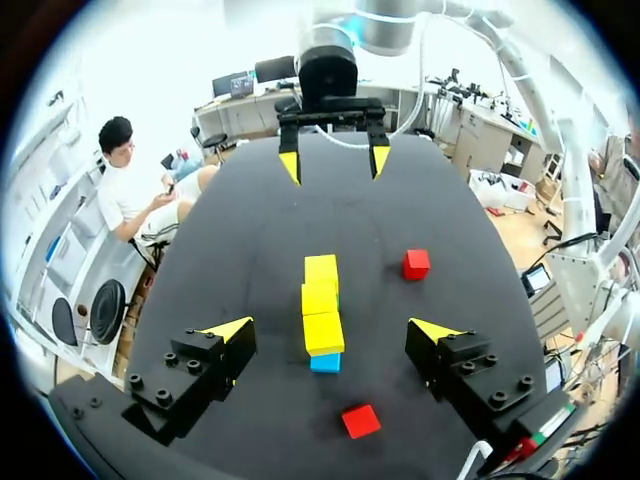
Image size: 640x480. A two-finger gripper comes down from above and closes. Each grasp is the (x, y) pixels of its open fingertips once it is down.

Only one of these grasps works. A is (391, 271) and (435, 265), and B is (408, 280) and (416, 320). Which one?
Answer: A

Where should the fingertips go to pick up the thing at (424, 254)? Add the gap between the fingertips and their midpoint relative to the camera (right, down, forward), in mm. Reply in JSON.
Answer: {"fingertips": [[395, 255], [432, 281]], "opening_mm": 69, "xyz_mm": [124, 35, 290]}

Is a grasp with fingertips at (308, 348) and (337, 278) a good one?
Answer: No

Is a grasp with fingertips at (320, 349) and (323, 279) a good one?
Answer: No

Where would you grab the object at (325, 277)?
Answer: [[296, 313], [348, 309]]

